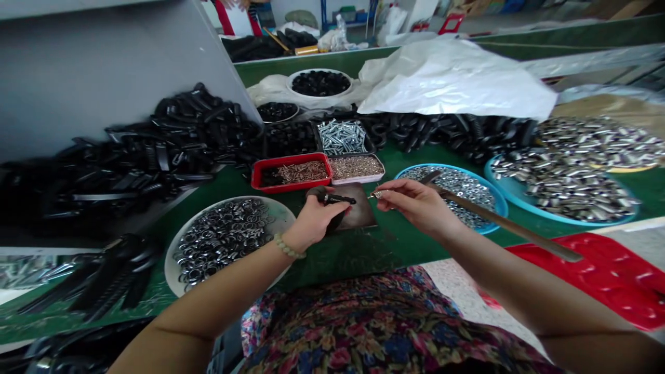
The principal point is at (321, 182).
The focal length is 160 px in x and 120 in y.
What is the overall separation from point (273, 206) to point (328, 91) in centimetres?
60.1

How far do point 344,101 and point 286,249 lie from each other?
0.691 metres

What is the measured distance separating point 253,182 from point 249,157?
147 millimetres

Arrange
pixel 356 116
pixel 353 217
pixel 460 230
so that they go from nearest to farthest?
pixel 460 230 < pixel 353 217 < pixel 356 116

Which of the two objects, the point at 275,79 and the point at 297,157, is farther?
the point at 275,79

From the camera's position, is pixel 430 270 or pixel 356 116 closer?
pixel 356 116

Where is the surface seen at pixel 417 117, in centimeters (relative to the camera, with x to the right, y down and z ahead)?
(28.7, -25.8, 47.6)

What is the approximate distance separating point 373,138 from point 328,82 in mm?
419

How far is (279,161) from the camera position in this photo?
440mm

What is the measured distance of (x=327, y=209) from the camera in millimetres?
259

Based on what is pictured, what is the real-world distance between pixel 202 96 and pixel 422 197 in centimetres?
67.3

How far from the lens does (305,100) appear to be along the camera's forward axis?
2.012ft

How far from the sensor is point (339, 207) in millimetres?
264

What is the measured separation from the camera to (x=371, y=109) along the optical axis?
0.491 metres

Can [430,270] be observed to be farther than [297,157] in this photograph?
Yes

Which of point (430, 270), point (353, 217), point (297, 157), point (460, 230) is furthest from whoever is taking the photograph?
point (430, 270)

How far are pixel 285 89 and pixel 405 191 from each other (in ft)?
2.270

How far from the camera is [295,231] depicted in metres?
0.240

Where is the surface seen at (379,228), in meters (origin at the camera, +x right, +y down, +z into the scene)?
(0.134, 0.142, 0.366)

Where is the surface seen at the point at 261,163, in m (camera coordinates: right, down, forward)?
(-0.161, -0.067, 0.431)

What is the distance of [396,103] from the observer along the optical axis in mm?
426

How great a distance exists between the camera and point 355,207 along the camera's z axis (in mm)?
387

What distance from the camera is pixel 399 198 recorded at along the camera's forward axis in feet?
0.724
